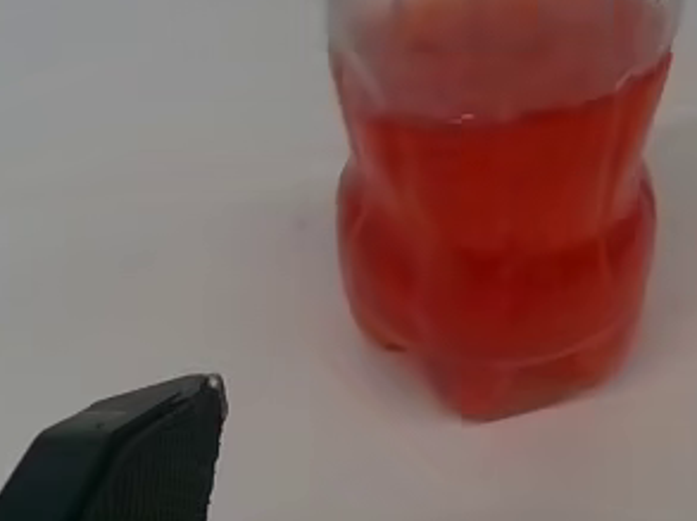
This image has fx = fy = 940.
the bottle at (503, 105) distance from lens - 139 mm
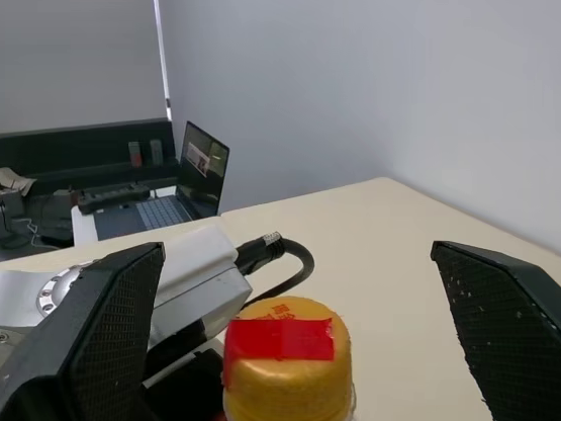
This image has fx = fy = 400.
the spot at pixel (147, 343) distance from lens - 86 mm
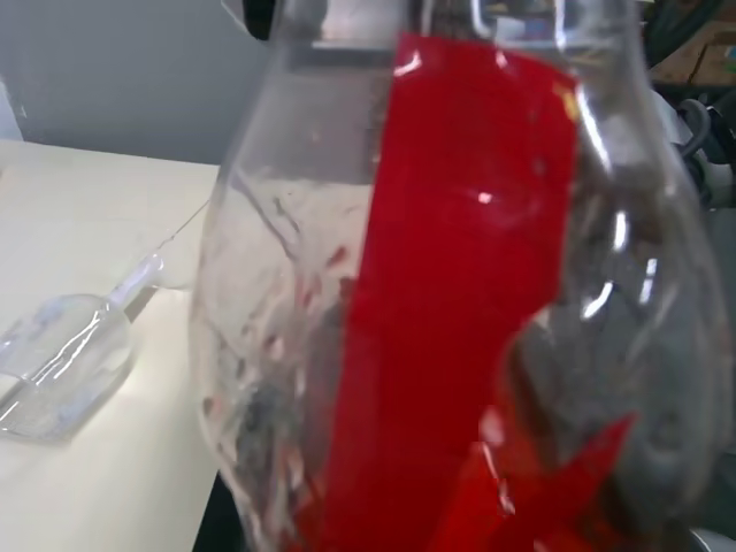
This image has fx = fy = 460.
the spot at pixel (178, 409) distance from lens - 312 mm
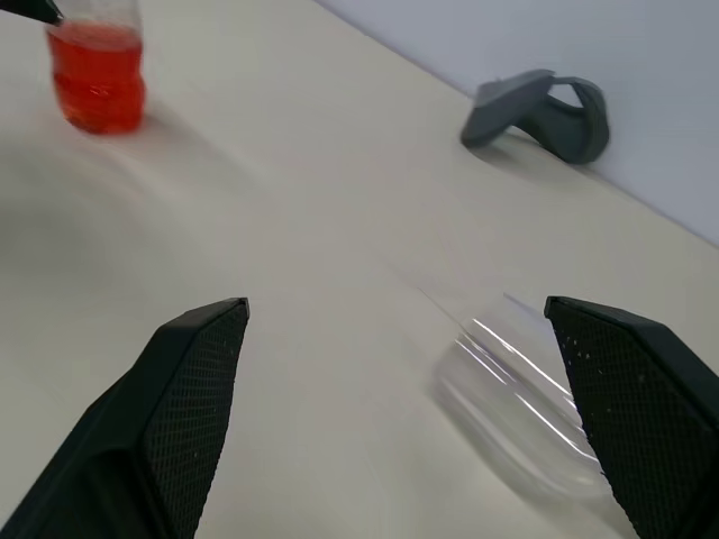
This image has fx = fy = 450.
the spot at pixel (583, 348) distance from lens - 88 mm
